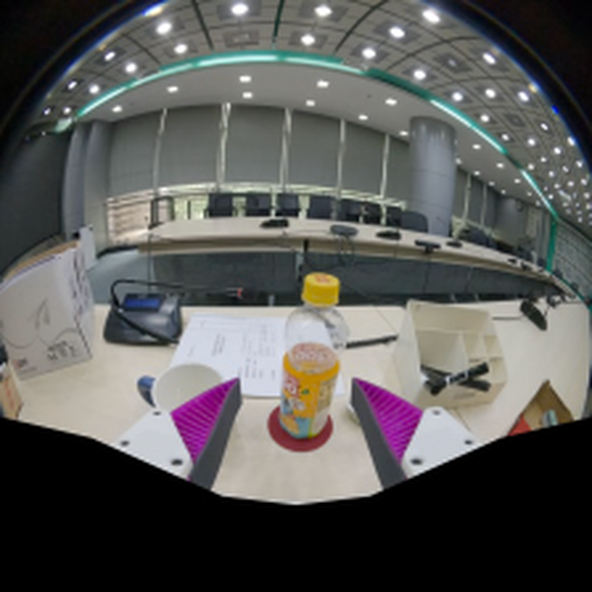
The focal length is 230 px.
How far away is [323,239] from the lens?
1522 millimetres

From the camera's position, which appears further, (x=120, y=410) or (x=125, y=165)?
(x=125, y=165)

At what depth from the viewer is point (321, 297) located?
0.187 metres

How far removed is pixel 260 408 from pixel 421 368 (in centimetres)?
27.1

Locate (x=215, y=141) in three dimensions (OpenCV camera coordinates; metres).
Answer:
(-1.660, -3.154, 3.737)

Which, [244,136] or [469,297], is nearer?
[469,297]

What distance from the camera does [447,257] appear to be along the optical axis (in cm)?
171.8

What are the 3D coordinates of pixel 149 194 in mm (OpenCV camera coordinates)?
(-3060, -2102, 3731)

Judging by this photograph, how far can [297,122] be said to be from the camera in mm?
4050

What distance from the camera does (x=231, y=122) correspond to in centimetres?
364.8

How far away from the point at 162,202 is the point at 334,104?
4011mm

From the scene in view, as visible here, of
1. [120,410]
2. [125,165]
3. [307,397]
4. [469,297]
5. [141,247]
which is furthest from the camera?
[125,165]

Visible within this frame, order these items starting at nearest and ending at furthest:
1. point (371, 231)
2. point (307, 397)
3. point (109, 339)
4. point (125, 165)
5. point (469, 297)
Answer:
point (307, 397), point (109, 339), point (371, 231), point (469, 297), point (125, 165)

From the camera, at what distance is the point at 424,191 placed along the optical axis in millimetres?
3464

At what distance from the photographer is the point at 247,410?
11.73 inches

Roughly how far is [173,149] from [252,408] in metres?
5.112

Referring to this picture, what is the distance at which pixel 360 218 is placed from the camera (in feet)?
16.866

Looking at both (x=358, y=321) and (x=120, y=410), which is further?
(x=358, y=321)

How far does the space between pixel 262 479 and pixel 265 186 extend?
508.4cm

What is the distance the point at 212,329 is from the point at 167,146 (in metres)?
4.961

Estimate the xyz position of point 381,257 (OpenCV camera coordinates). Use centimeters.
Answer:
(68.6, -30.2, 175.3)

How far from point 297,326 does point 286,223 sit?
1.584 metres

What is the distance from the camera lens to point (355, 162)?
15.928ft
